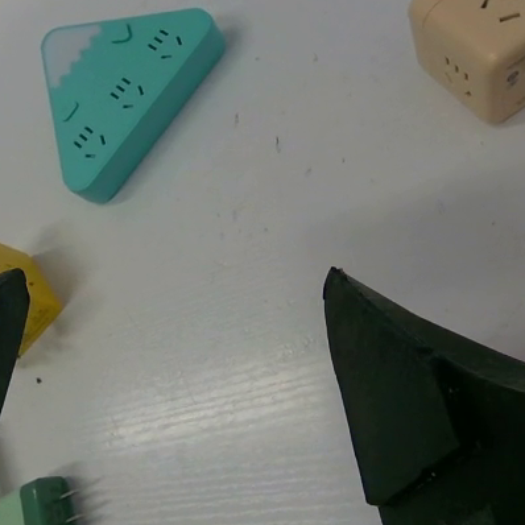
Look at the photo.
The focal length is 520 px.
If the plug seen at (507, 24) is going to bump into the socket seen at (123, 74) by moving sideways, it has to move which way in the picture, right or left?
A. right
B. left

B

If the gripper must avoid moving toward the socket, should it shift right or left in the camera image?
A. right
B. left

A

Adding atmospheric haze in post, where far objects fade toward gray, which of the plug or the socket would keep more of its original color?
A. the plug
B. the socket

A

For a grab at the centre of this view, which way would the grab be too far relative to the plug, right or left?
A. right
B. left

B

